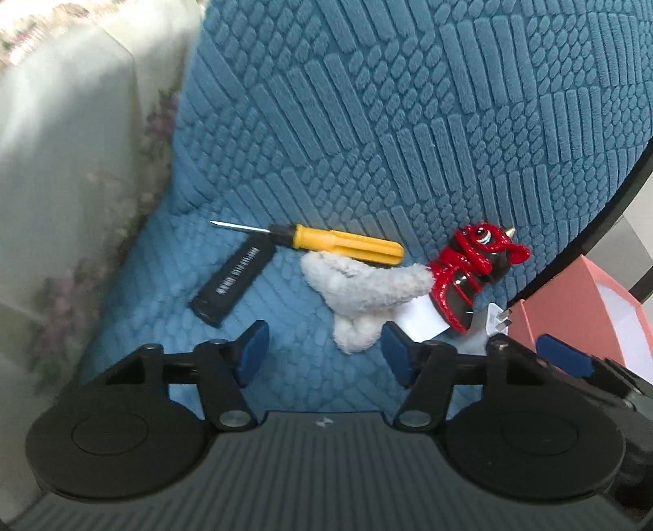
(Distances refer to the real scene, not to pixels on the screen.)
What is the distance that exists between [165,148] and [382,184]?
17.4 centimetres

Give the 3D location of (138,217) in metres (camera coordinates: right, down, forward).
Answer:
(-0.144, -0.032, 0.201)

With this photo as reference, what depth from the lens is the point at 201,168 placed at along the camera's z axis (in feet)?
0.695

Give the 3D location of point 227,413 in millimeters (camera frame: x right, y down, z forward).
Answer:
(-23, 36, 62)

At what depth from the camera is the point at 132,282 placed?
0.609ft

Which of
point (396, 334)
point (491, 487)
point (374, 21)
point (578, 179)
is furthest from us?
point (578, 179)

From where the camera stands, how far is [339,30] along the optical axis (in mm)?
150

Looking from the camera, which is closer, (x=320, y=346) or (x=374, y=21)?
(x=374, y=21)

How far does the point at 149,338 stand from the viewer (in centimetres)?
17.0

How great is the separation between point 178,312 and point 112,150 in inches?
4.50

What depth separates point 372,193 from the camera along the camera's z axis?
235 mm

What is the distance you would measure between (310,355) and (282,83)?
0.606 feet

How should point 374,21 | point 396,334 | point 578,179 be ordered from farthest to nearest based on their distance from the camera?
point 578,179 → point 374,21 → point 396,334

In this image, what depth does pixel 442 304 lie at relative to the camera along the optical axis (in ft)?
0.779

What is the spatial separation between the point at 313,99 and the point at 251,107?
0.042 m

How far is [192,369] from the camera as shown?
8.5 centimetres

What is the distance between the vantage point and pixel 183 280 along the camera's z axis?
20.3 centimetres

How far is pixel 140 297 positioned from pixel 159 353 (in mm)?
121

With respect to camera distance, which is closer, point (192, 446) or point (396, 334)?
point (192, 446)

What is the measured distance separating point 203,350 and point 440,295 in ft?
0.638

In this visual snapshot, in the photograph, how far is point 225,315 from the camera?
0.200 meters

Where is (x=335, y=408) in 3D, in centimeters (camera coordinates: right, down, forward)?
(0.5, 10.1, 19.2)

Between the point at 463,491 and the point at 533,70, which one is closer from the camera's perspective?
the point at 463,491
